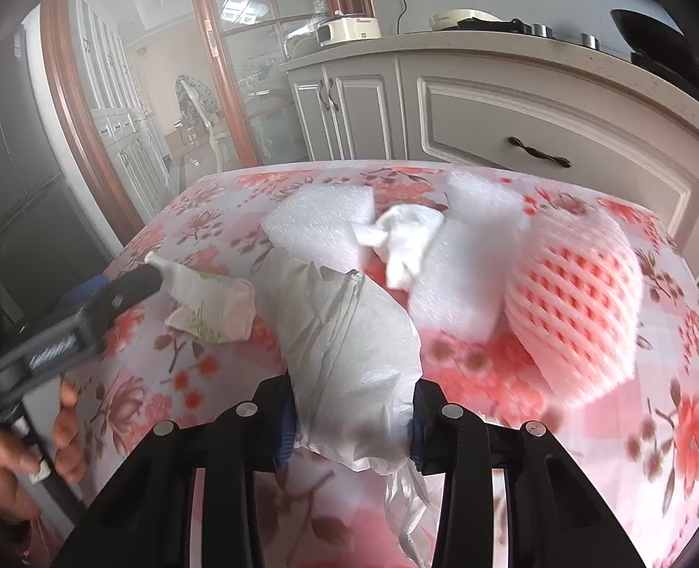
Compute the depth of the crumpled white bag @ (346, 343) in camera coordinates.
about 8.5 cm
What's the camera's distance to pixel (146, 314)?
about 22.5 cm
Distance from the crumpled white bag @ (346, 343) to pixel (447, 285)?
about 9.3 cm
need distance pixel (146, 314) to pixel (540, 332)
about 31.3 cm
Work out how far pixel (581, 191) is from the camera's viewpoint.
about 25.3 cm
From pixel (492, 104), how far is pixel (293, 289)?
about 53.1 cm
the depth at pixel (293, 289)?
about 9.1 cm
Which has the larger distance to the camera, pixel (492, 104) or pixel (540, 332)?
pixel (492, 104)
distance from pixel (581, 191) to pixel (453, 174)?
about 24.8 cm
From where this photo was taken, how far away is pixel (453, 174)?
about 16.6 cm
